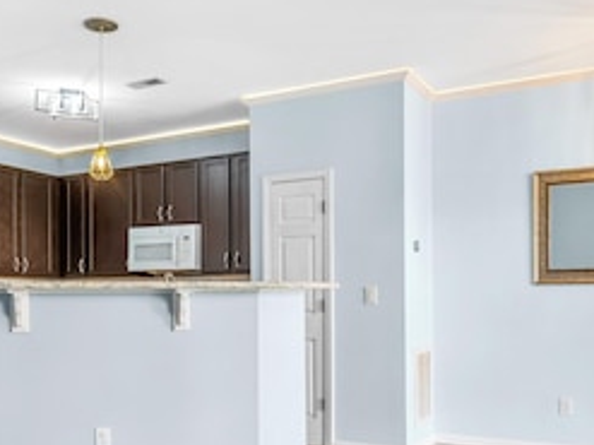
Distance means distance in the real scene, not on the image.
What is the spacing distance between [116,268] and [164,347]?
320 cm

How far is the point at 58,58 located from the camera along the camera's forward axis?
4.91 meters

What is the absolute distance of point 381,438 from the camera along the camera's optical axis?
5.25m

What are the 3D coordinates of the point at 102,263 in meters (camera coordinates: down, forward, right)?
(0.40, 7.09, -1.87)

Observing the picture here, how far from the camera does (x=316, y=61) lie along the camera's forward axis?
5.16 m

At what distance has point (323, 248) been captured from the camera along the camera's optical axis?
5.63 m

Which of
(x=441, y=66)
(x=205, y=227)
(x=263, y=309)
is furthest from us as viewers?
(x=205, y=227)

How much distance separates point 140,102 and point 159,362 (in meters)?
2.67

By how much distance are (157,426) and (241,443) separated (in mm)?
471

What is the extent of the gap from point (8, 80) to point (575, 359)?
4398 mm

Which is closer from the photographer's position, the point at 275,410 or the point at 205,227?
the point at 275,410

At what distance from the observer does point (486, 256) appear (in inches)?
227

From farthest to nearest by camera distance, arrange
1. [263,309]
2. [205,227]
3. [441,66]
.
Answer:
[205,227]
[441,66]
[263,309]

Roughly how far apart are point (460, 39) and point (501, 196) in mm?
1359

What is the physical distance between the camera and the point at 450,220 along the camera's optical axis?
589cm

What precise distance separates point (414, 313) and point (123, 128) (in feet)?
10.2

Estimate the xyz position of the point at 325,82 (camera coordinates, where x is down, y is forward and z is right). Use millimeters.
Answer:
(-958, 5607, 177)

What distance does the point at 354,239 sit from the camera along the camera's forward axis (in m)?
5.51

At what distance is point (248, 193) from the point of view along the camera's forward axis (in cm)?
636

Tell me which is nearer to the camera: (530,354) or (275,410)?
(275,410)

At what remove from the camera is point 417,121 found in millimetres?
5686

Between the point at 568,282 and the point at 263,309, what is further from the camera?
the point at 568,282

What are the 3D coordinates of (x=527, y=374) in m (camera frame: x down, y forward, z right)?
(1.10, 5.52, 1.63)
